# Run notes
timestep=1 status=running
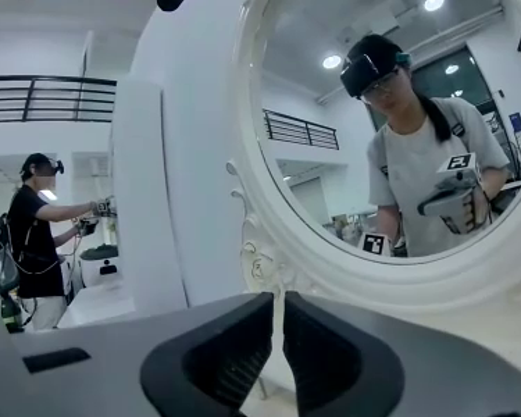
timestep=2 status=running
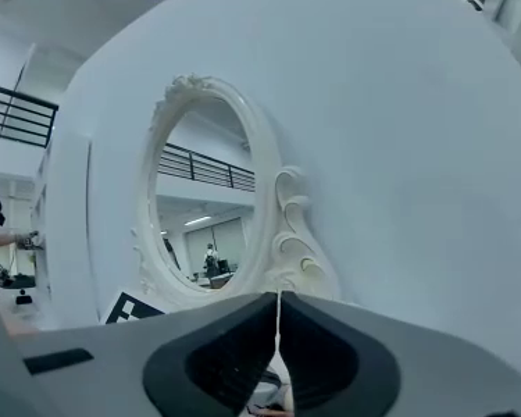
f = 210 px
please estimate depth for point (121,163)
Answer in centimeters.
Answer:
87.9 centimeters.
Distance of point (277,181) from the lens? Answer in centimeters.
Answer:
41.5 centimeters.
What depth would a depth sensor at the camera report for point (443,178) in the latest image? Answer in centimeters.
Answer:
30.1 centimeters.
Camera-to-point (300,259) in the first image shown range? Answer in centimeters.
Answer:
30.8 centimeters.
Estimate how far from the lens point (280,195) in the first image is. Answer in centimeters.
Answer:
37.1 centimeters.
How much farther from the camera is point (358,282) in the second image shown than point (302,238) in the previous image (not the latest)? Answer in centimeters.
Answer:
6.6 centimeters.
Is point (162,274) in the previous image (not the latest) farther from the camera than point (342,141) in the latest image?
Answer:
Yes.
